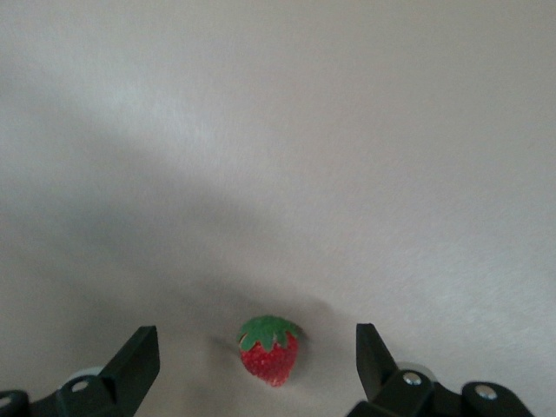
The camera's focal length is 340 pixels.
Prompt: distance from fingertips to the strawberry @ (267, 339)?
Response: roughly 1.0 centimeters

